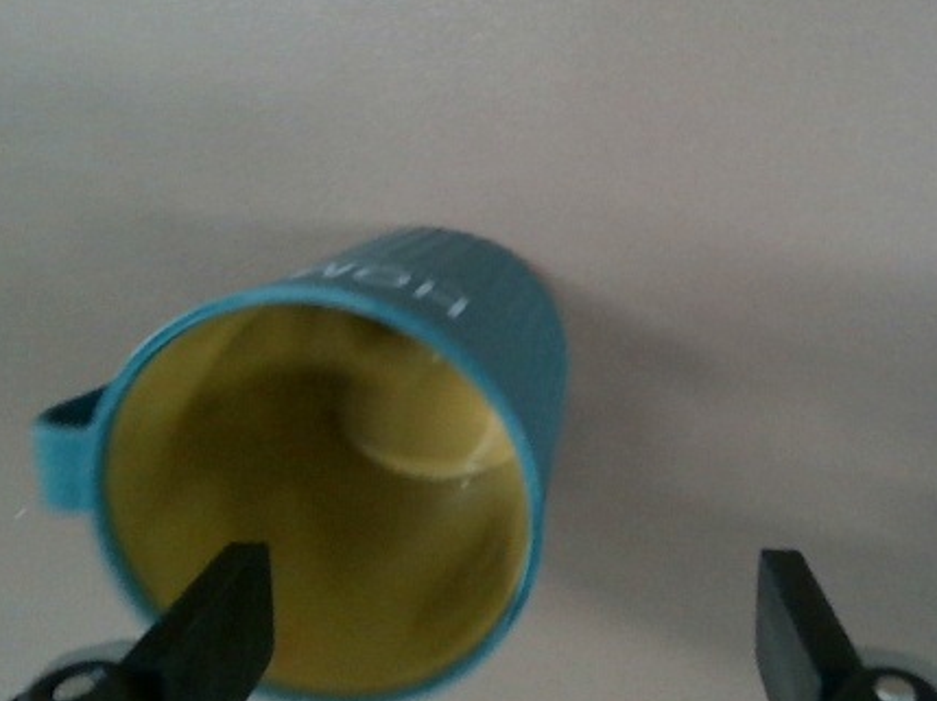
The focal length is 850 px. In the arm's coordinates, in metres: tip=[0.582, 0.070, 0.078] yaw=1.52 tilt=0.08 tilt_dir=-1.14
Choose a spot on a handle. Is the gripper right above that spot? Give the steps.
Handle: at (64, 442)
Where the gripper would land: (522, 568)
Offset right in the picture ~ -0.098 m
Offset up in the picture ~ 0.021 m
Picture right, in the arm's axes = (cos(yaw), sin(yaw)) = (cos(1.52), sin(1.52)) = (0.051, 0.999)
Picture up, in the arm's axes = (-sin(yaw), cos(yaw)) = (-0.999, 0.051)
Move = offset right * picture right + offset up * picture up = -0.098 * (0.051, 0.999) + 0.021 * (-0.999, 0.051) = (-0.026, -0.097) m
Target = tip + move = (0.582, 0.070) + (-0.026, -0.097) = (0.556, -0.027) m
Length of the move = sqrt((-0.026)**2 + (-0.097)**2) = 0.100 m
Lined up (within 0.02 m)? 0.100 >= 0.02, so no
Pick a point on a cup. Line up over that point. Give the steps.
Cup: at (357, 411)
Where the gripper would land: (522, 568)
Offset right in the picture ~ -0.059 m
Offset up in the picture ~ 0.004 m
Picture right, in the arm's axes = (cos(yaw), sin(yaw)) = (cos(1.52), sin(1.52)) = (0.051, 0.999)
Picture up, in the arm's axes = (-sin(yaw), cos(yaw)) = (-0.999, 0.051)
Move = offset right * picture right + offset up * picture up = -0.059 * (0.051, 0.999) + 0.004 * (-0.999, 0.051) = (-0.007, -0.059) m
Target = tip + move = (0.582, 0.070) + (-0.007, -0.059) = (0.575, 0.011) m
Length of the move = sqrt((-0.007)**2 + (-0.059)**2) = 0.059 m
Already lined up (within 0.02 m)? 0.059 >= 0.02, so no
